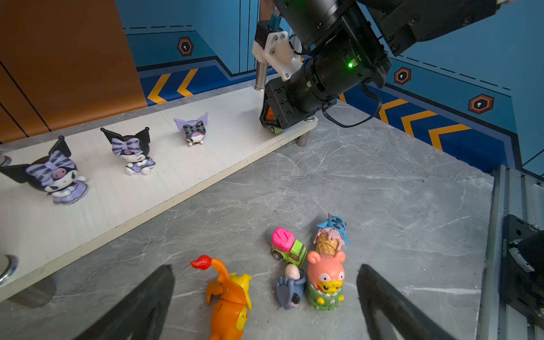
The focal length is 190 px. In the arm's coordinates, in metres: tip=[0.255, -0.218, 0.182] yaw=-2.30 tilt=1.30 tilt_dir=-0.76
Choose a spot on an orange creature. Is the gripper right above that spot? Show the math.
Orange creature: pixel (229, 315)
Spot straight below the gripper: below the image
Error right in the image ≈ -0.018 m
Error up in the image ≈ 0.013 m
Image right, in the arm's axes = (cos(yaw), sin(yaw)) = (cos(-2.30), sin(-2.30)) = (-0.666, -0.746)
Image up, in the arm's axes = (-sin(yaw), cos(yaw)) = (0.746, -0.666)
Move = error right × image right + error up × image up = -0.018 × (-0.666, -0.746) + 0.013 × (0.746, -0.666) = (0.022, 0.005) m
Goal = tip + move = (0.255, -0.218) + (0.022, 0.005) = (0.277, -0.213) m
Length of the move = √(0.022² + 0.005²) = 0.023 m
Lined up (within 0.02 m)? 0.023 ≥ 0.02, so no
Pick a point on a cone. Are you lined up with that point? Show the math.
Cone: pixel (325, 246)
Spot straight below the gripper: below the image
Error right in the image ≈ 0.103 m
Error up in the image ≈ 0.089 m
Image right, in the arm's axes = (cos(yaw), sin(yaw)) = (cos(-2.30), sin(-2.30)) = (-0.666, -0.746)
Image up, in the arm's axes = (-sin(yaw), cos(yaw)) = (0.746, -0.666)
Move = error right × image right + error up × image up = 0.103 × (-0.666, -0.746) + 0.089 × (0.746, -0.666) = (-0.002, -0.136) m
Goal = tip + move = (0.255, -0.218) + (-0.002, -0.136) = (0.253, -0.354) m
Length of the move = √((-0.002)² + (-0.136)²) = 0.136 m
Lined up (within 0.02 m)? 0.136 ≥ 0.02, so no
